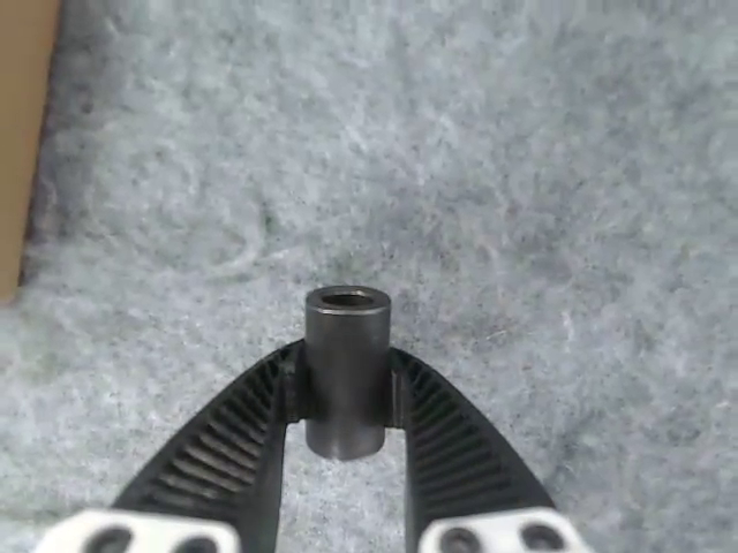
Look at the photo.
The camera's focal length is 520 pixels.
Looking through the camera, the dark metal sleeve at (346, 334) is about 11.0cm away.
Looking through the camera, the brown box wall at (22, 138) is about 11.8cm away.
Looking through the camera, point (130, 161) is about 12.6cm away.
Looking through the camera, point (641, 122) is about 12.4cm away.
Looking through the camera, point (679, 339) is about 13.5cm away.
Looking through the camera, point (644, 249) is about 13.0cm away.
